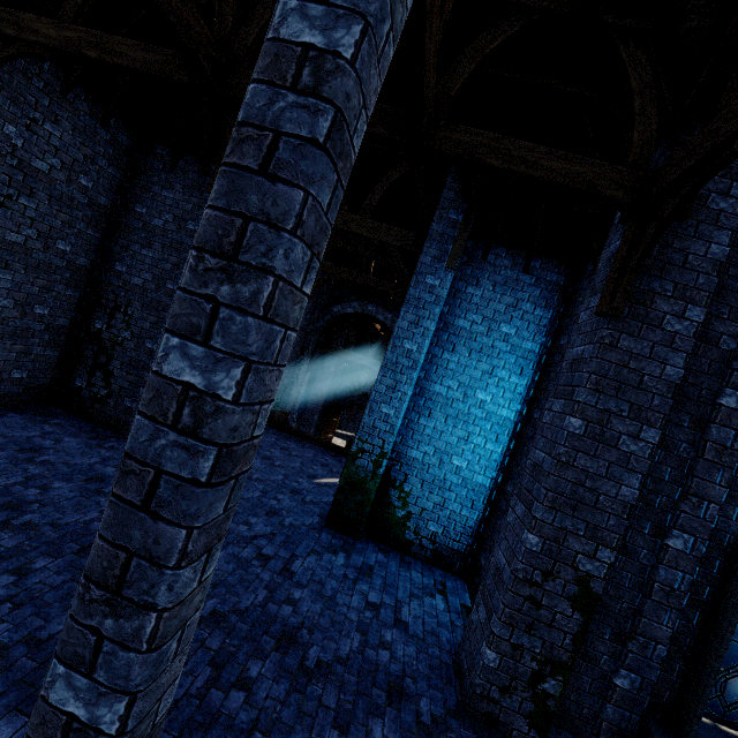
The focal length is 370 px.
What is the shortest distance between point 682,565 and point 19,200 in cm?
1272

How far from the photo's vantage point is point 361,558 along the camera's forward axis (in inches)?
293

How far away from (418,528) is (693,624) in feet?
15.2

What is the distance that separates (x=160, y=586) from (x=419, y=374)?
275 inches

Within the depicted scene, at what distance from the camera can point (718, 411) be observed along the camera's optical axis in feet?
15.6

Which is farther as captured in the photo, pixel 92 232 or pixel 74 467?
pixel 92 232

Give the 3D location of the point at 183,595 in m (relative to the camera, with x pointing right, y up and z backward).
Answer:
(-0.90, -1.10, -1.80)

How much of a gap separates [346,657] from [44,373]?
31.1 ft

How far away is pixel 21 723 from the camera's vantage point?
303cm

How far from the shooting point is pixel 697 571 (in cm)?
478

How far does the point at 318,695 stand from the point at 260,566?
7.59ft

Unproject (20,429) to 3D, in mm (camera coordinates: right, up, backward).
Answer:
(-7271, -1262, -7691)

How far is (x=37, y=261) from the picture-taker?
8023 mm

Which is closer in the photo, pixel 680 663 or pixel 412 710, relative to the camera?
pixel 412 710

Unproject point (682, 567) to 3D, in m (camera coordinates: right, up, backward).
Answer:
(4.03, -2.56, -4.75)

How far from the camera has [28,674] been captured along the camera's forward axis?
3398 millimetres

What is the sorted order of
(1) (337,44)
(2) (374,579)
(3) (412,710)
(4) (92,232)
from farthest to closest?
(4) (92,232) → (2) (374,579) → (3) (412,710) → (1) (337,44)

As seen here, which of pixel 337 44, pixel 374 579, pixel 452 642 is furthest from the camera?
pixel 374 579

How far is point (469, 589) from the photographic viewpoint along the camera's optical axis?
7.54 metres

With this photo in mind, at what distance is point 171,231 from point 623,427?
10156 mm

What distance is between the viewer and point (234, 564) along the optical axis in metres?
5.89

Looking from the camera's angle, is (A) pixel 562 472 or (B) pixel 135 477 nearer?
(B) pixel 135 477

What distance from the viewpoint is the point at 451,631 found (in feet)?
20.4
